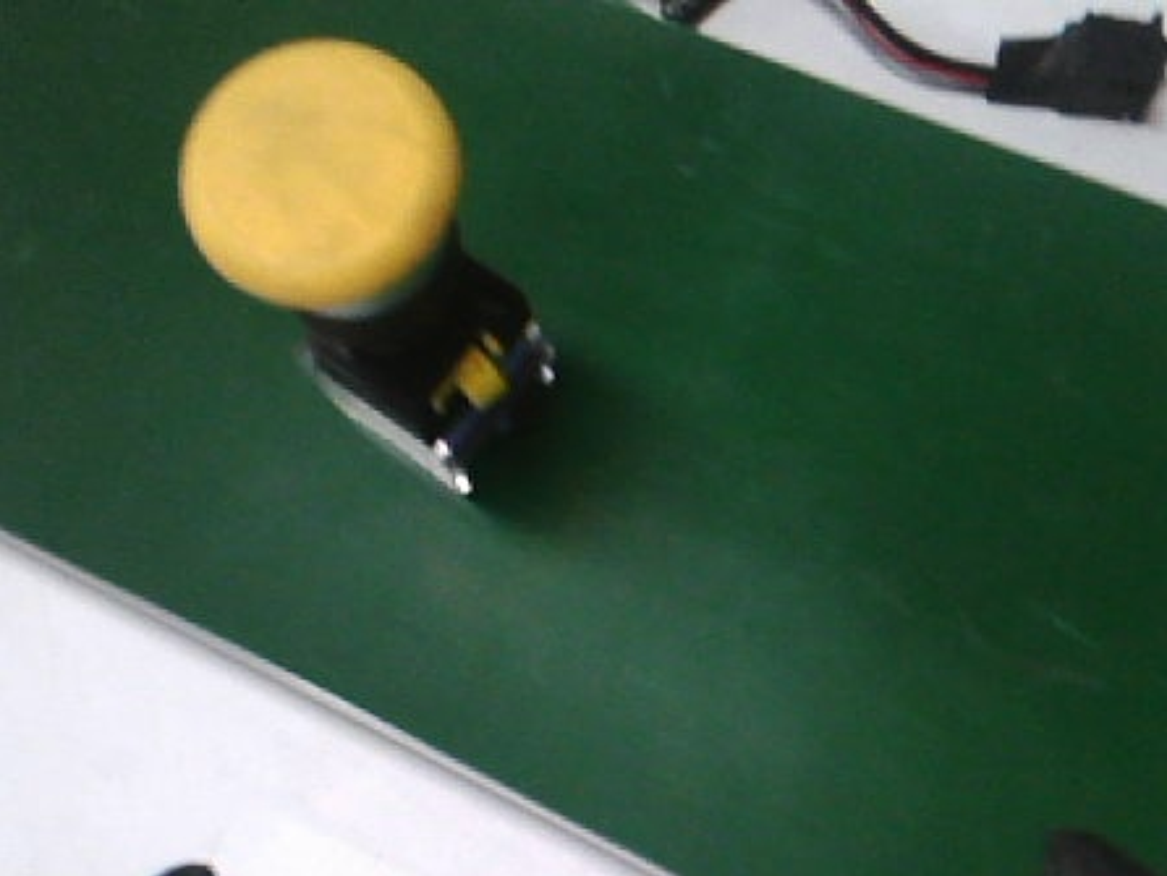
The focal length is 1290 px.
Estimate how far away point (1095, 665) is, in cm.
22.0
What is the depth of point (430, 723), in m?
0.229
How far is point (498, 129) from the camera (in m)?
0.258
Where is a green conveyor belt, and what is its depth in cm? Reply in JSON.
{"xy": [972, 503], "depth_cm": 23.0}
